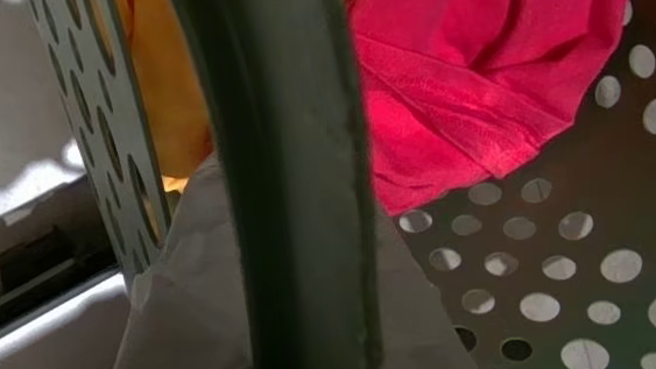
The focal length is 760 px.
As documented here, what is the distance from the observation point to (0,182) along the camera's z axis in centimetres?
65.8

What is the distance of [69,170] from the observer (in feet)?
2.220

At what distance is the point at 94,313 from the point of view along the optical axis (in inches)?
17.77

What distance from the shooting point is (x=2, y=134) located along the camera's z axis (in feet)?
2.148

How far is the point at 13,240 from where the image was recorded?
2.189 ft

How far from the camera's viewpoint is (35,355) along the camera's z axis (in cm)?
44.3
